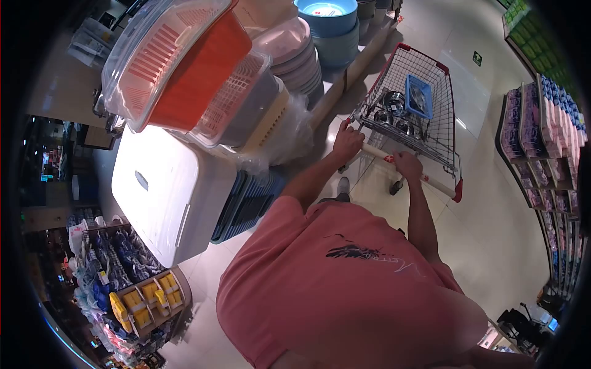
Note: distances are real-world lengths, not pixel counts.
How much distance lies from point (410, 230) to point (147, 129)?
0.97m

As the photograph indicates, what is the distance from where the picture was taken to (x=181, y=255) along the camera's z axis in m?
0.52

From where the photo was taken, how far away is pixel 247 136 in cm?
60.5

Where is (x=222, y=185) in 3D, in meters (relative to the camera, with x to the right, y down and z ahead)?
(-0.305, -0.011, 0.658)

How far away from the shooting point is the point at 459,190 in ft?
1.72

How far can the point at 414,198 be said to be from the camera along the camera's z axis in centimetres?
47.2

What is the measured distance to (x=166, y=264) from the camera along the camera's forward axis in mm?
505

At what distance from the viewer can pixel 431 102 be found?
90.2 centimetres

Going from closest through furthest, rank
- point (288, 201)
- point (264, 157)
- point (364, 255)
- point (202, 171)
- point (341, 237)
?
point (364, 255)
point (341, 237)
point (288, 201)
point (202, 171)
point (264, 157)

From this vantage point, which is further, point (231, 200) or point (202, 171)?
point (231, 200)

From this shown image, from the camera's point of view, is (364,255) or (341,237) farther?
(341,237)

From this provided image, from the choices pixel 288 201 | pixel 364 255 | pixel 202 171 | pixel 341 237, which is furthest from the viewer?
pixel 202 171

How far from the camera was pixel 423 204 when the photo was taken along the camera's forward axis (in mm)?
450

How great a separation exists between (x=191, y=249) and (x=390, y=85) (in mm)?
1402

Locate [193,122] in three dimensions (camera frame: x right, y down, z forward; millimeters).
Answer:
(-244, -147, 344)

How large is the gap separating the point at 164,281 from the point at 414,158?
249.7 cm

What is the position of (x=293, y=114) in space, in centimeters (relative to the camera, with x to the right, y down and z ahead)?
(-4.5, -31.4, 75.3)

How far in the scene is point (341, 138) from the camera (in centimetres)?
55.9

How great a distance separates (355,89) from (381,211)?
3.567ft

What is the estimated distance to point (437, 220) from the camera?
136.3cm

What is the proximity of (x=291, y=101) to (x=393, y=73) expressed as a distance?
81.4cm

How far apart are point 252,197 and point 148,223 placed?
0.50 metres
